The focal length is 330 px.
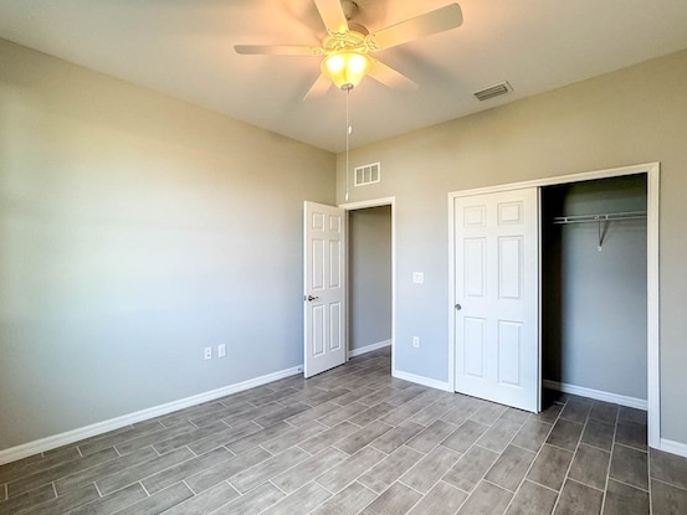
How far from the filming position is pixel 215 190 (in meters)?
3.31

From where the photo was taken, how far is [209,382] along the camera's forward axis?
3.23 meters

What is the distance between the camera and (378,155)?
13.8 feet

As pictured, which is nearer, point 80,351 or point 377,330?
point 80,351

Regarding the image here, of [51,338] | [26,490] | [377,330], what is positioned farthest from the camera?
[377,330]

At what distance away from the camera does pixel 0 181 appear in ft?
7.01

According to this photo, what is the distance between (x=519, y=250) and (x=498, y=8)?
78.2 inches

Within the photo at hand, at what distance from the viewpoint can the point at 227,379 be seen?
338cm

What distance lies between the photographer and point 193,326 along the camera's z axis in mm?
3121

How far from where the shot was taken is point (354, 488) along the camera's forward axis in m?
2.02

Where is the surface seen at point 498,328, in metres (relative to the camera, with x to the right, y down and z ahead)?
(1.52, 0.70, 3.30)

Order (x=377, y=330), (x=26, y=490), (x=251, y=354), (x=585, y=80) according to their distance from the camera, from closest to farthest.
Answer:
(x=26, y=490) → (x=585, y=80) → (x=251, y=354) → (x=377, y=330)

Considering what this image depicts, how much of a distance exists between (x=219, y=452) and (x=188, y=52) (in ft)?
9.72

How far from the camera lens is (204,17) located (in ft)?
6.65

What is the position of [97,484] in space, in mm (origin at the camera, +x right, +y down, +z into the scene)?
(-1563, 1440, 1979)

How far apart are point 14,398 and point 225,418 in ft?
4.94

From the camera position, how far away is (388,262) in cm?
551

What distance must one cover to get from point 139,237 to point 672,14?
4.09 m

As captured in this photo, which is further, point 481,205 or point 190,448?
point 481,205

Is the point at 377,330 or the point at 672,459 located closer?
the point at 672,459

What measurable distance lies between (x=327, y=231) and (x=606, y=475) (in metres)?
3.32

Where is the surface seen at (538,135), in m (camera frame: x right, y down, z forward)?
(1.77, -1.11, 3.10)

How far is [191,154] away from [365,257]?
291cm
